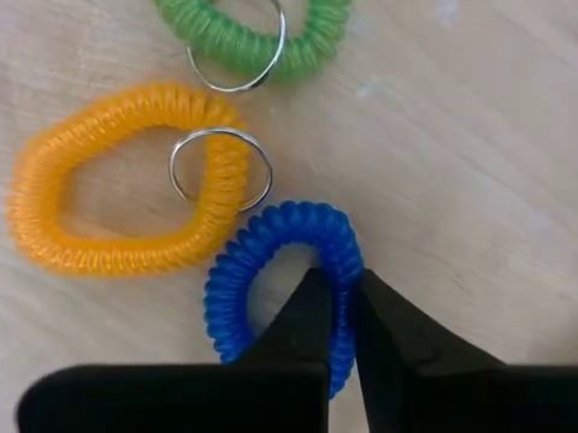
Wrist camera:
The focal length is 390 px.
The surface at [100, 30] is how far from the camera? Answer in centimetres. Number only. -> 8.2
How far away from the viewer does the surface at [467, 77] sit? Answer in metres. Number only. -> 0.092
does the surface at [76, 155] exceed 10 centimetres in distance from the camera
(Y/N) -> N
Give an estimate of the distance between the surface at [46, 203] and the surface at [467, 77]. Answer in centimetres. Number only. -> 10.1
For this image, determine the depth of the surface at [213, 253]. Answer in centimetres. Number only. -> 9.3
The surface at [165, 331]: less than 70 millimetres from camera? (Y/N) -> N
